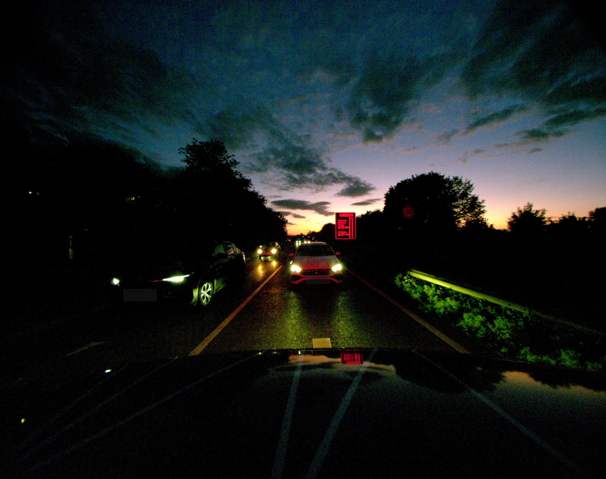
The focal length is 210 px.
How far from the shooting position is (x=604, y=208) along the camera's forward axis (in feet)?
182

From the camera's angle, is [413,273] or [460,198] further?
[460,198]

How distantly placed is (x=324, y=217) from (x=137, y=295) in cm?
2323

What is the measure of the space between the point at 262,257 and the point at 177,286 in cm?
1527

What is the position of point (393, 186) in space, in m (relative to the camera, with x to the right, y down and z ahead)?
(15.91, -9.82, 37.95)

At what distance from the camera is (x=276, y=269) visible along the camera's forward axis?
12.2m

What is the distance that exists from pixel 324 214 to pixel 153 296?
23473 mm

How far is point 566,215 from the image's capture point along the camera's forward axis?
4886cm

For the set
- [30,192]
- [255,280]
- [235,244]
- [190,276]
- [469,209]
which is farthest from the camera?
[235,244]

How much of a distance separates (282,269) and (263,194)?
53.2 metres

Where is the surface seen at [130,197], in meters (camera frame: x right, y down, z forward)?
(-33.87, -8.62, 41.55)

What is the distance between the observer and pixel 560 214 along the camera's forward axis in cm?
4986

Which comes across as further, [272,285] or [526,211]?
[526,211]

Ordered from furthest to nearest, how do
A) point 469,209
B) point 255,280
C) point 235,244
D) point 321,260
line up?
point 235,244, point 469,209, point 255,280, point 321,260

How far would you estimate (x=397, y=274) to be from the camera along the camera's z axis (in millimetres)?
6960

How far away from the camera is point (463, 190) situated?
3029 centimetres

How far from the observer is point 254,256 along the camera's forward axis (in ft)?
76.8

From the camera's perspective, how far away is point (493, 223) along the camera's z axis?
6207 cm

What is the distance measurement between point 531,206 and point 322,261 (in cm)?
3594

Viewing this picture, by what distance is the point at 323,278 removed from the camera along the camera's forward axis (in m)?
6.59

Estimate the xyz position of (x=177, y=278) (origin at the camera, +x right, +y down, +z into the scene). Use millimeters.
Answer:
(-2626, 766, 4411)

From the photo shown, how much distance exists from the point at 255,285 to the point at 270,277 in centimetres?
165

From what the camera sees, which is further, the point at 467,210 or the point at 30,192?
the point at 467,210
